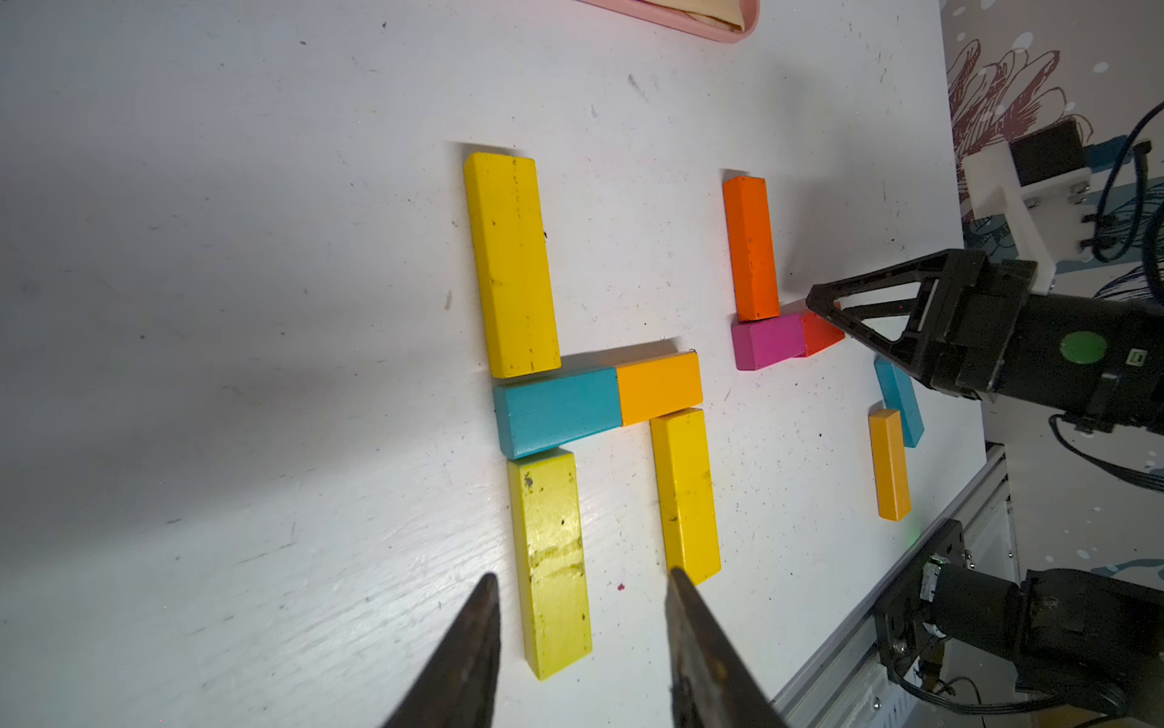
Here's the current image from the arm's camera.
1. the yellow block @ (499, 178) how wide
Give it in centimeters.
3.1
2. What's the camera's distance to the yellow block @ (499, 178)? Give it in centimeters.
17.6
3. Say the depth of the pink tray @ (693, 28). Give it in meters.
0.256
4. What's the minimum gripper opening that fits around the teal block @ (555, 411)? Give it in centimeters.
2.9
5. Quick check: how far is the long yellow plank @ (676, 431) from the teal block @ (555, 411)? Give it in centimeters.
7.8
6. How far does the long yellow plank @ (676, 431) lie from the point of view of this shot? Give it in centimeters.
22.6
